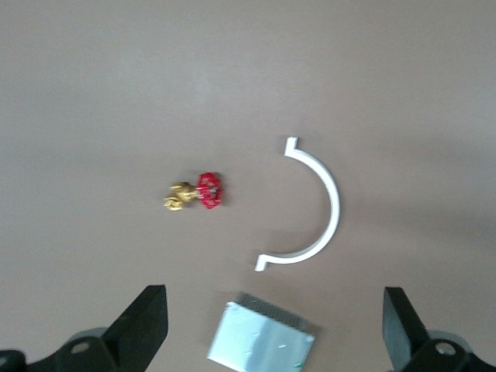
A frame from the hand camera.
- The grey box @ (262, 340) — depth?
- 0.525 m
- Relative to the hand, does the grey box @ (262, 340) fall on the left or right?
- Left
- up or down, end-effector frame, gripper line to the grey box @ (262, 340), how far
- 0.215 m down
